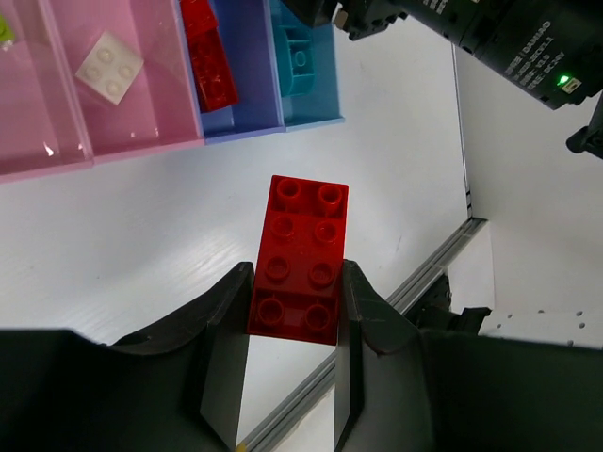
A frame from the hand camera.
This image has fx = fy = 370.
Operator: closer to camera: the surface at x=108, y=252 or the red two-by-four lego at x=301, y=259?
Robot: the red two-by-four lego at x=301, y=259
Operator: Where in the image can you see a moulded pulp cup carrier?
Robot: can't see any moulded pulp cup carrier
